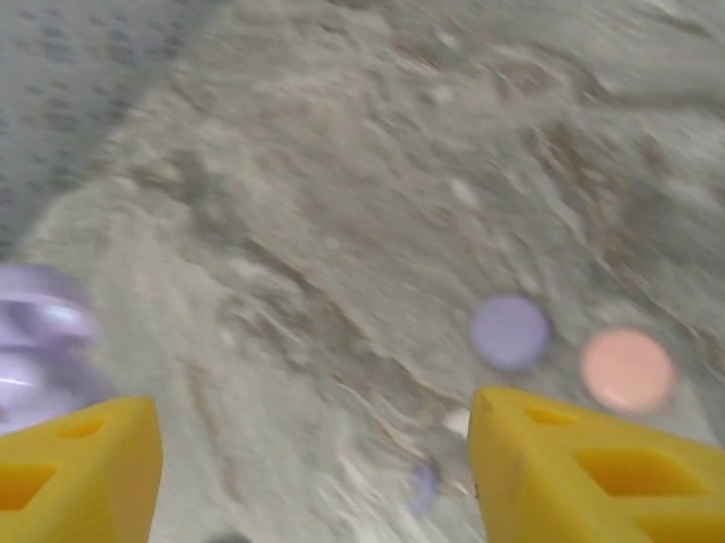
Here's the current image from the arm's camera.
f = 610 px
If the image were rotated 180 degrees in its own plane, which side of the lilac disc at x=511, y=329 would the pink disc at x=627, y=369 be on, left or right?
left

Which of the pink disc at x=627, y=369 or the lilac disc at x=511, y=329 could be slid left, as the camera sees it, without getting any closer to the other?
the lilac disc

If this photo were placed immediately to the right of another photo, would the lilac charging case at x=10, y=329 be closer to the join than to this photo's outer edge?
yes

